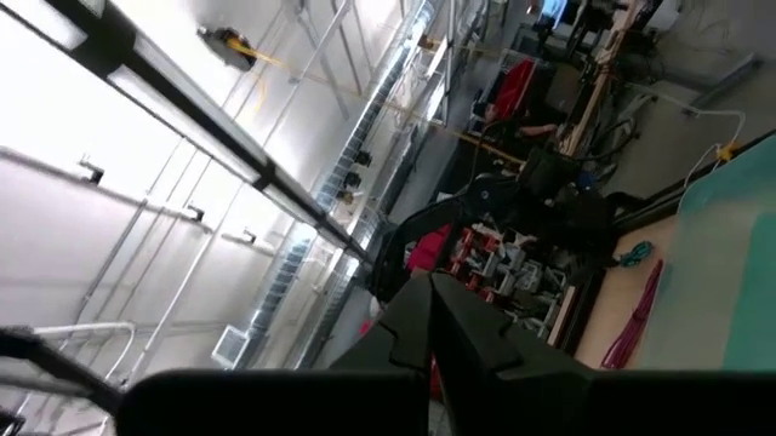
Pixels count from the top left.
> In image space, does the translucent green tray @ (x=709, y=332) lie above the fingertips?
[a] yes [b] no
b
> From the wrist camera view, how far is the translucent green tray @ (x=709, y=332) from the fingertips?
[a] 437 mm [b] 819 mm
a
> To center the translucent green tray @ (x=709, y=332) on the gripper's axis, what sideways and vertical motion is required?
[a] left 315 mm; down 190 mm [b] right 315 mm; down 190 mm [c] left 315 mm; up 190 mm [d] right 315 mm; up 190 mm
b
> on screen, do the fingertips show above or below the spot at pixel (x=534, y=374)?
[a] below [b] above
b
